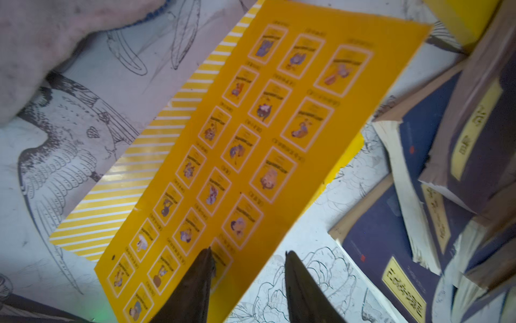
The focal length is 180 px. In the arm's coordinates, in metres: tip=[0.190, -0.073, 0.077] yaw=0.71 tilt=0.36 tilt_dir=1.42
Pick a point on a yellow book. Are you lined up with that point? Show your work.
Yellow book: at (312, 67)
Going straight down, the gripper lands at: (249, 260)
Offset right in the picture ≈ 0.038 m
Offset up in the picture ≈ 0.092 m
Picture right, in the arm's axes = (cos(yaw), sin(yaw)) = (cos(0.71), sin(0.71)) = (0.758, 0.652)
Picture up, in the arm's axes = (-sin(yaw), cos(yaw)) = (-0.652, 0.758)
Move = offset right · picture right + offset up · picture up = 0.038 · (0.758, 0.652) + 0.092 · (-0.652, 0.758) = (-0.031, 0.095) m
Goal = tip + move = (0.190, -0.073) + (-0.031, 0.095) = (0.159, 0.022) m
Length of the move = √((-0.031)² + 0.095²) = 0.100 m
Lined up (within 0.02 m)? 0.100 ≥ 0.02, so no
